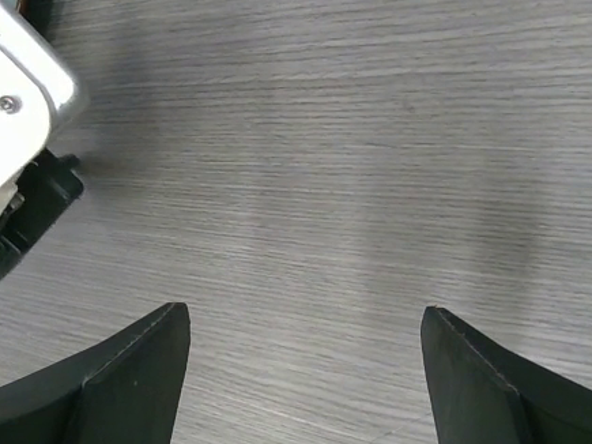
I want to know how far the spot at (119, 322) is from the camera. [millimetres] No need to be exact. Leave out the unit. 321
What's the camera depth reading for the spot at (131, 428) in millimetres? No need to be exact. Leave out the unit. 102
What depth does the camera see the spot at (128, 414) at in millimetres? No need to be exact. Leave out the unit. 101
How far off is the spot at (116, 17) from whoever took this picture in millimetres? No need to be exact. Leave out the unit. 311
